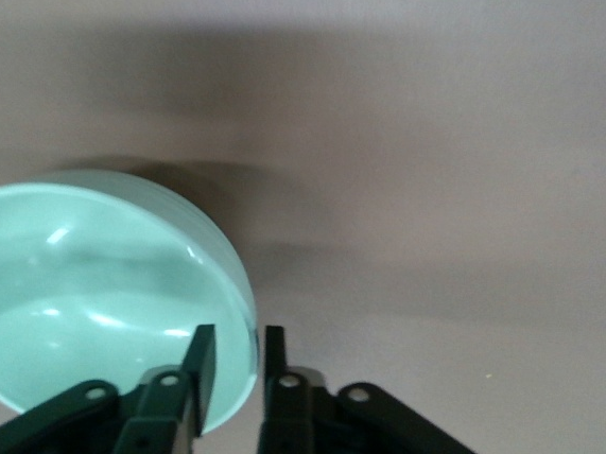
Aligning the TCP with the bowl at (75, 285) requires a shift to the left.
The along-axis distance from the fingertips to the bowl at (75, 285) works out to 4.3 cm.
